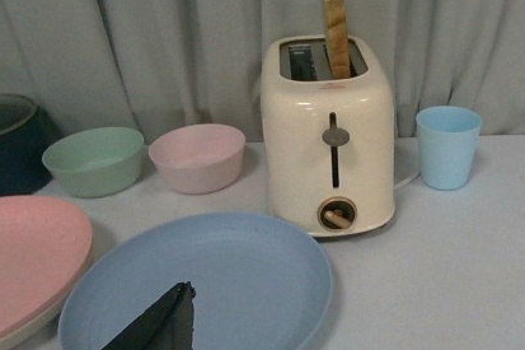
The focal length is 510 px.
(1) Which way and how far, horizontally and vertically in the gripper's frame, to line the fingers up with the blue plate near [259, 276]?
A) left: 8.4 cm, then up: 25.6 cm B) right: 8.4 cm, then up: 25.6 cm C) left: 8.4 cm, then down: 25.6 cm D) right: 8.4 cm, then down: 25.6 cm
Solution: C
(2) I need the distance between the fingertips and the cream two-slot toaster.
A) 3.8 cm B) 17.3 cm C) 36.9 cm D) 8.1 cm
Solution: C
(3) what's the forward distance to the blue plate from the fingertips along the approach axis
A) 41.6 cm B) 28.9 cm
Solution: B
